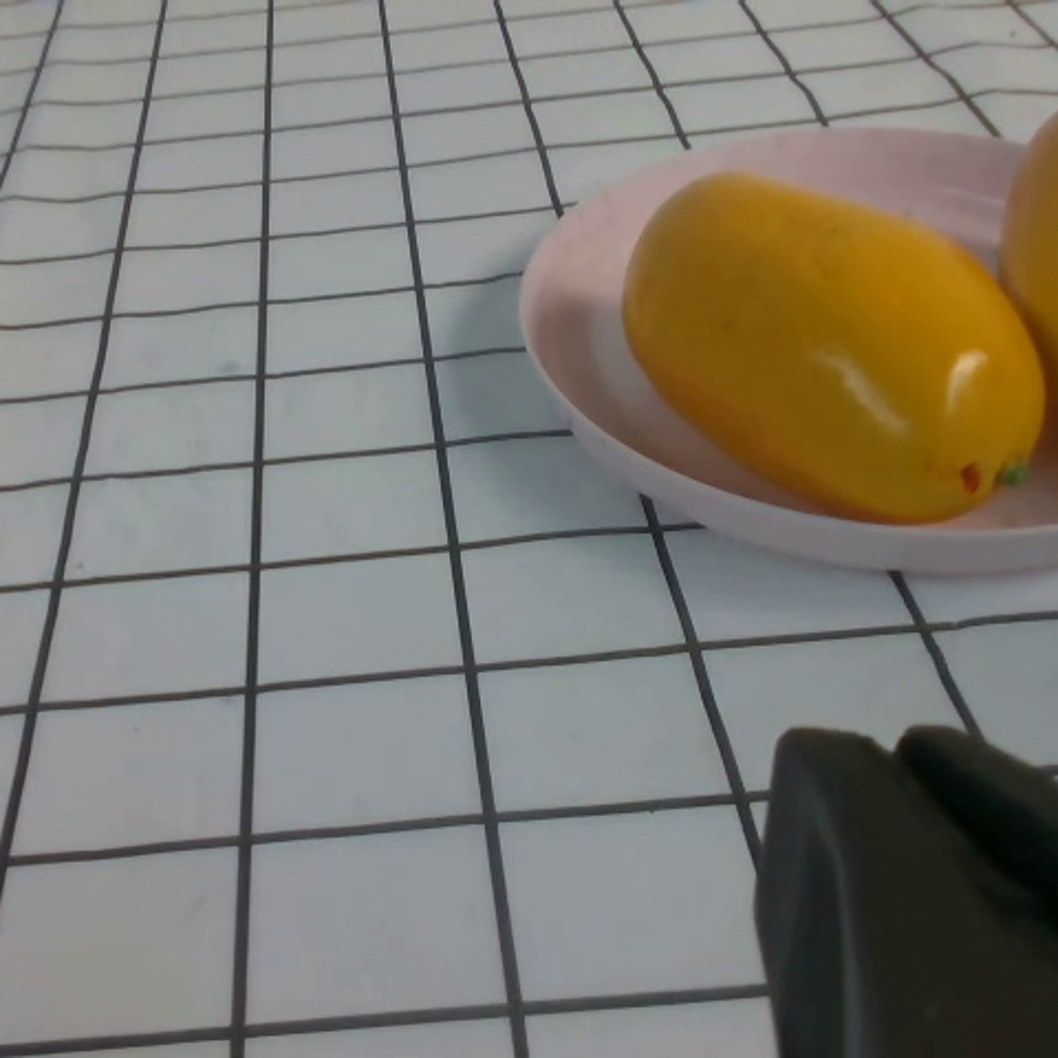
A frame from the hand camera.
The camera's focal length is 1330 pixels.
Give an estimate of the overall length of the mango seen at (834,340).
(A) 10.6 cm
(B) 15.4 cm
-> (A) 10.6 cm
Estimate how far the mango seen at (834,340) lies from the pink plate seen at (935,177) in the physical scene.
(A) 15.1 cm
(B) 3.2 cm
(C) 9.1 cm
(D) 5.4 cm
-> (A) 15.1 cm
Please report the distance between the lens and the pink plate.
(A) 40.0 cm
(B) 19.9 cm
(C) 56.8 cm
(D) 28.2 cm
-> (A) 40.0 cm
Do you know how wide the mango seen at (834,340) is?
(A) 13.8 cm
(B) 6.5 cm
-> (B) 6.5 cm
